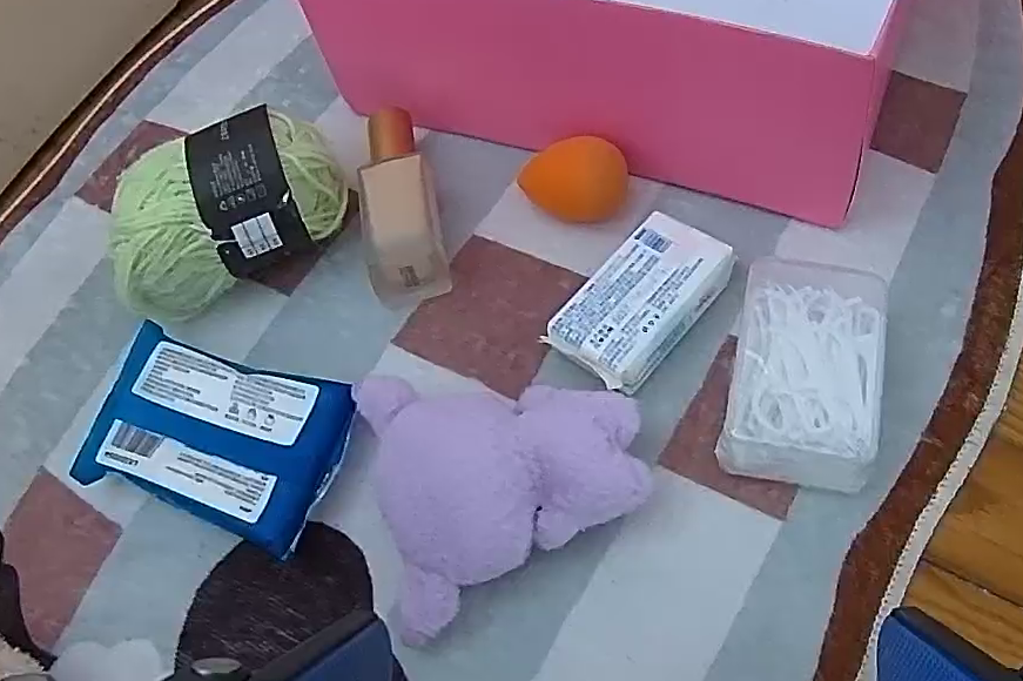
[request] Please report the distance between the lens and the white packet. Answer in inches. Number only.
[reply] 14.2
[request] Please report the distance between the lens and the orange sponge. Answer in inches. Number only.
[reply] 15.0
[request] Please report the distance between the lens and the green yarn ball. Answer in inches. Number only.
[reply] 13.4
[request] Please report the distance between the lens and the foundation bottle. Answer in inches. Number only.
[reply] 14.6
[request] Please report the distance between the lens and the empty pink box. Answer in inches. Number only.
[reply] 15.0
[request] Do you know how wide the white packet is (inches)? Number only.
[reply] 1.8
